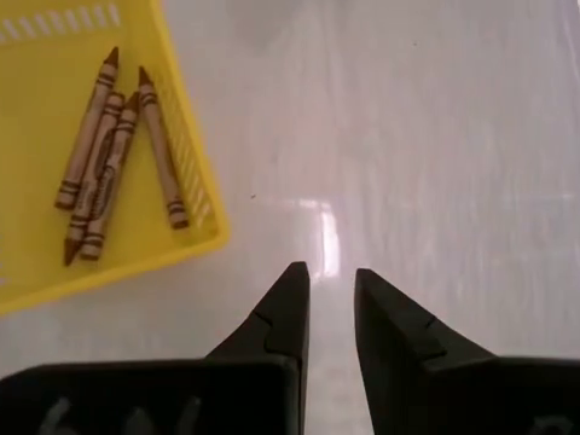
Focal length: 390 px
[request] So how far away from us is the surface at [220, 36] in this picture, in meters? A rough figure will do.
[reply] 0.24 m
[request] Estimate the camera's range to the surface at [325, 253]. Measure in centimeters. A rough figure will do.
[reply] 22 cm
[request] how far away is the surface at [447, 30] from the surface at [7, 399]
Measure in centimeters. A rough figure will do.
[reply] 31 cm
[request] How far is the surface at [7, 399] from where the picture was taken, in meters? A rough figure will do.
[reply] 0.04 m
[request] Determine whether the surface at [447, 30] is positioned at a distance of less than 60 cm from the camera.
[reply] Yes
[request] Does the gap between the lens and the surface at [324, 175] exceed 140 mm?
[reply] Yes
